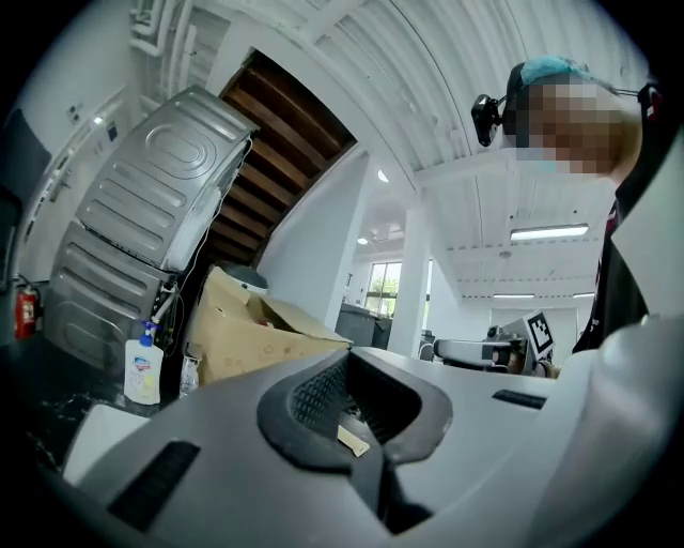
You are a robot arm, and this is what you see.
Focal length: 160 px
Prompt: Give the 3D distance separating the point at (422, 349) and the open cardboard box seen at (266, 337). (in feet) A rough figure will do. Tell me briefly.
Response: Looks like 9 ft.

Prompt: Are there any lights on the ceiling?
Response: Yes, there are.

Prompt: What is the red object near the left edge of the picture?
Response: It looks like a fire extinguisher.

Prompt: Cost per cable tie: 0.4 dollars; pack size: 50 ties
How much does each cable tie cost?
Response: Each cable tie costs 0.4 dollars.

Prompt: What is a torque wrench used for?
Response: It is used to tighten a bolt or nut to a set torque.

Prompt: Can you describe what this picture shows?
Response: A wide-angle view over a dark gripper shows a white-walled room with metal appliances, a cardboard box, a pump bottle and a person whose face is blurred.

